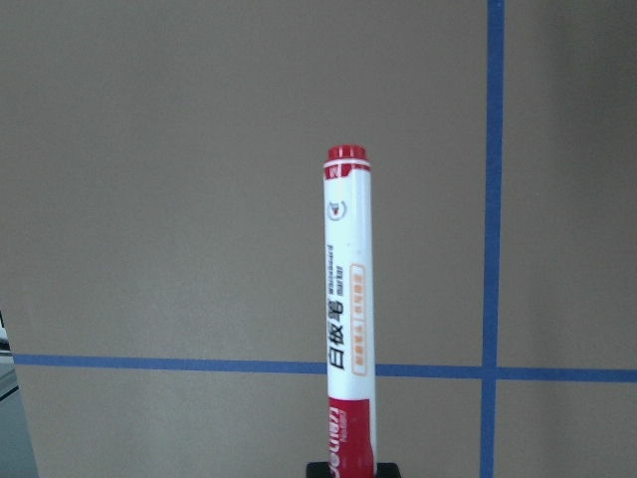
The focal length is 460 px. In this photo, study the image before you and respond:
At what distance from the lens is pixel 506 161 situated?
308 millimetres

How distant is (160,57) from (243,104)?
0.068 m

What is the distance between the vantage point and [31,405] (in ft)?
1.389

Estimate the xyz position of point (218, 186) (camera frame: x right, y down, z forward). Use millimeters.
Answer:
(-75, -40, 344)

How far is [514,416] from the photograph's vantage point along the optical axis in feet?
1.148

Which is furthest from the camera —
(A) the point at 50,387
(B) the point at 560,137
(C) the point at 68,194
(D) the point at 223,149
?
(A) the point at 50,387

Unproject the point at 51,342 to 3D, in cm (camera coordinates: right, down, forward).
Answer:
(-23.3, 8.8, 40.2)

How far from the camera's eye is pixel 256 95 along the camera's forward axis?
0.323 metres

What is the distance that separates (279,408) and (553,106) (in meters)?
0.303

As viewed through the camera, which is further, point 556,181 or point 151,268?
point 151,268

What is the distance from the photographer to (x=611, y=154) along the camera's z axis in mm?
297

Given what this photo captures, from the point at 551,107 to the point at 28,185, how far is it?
1.284 feet

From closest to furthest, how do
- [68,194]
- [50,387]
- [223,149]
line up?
[223,149] → [68,194] → [50,387]

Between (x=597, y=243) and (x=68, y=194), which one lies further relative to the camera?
(x=68, y=194)

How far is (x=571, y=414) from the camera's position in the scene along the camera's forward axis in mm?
342

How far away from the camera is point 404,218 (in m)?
0.328

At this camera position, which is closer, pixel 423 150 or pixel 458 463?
pixel 423 150

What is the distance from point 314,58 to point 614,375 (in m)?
0.309

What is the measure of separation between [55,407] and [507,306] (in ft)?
1.309

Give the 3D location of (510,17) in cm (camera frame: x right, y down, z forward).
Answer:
(11.9, -13.9, 28.6)

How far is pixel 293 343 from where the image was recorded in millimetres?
366

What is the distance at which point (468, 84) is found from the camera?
0.982 feet

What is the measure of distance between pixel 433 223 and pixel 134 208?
22.7 cm
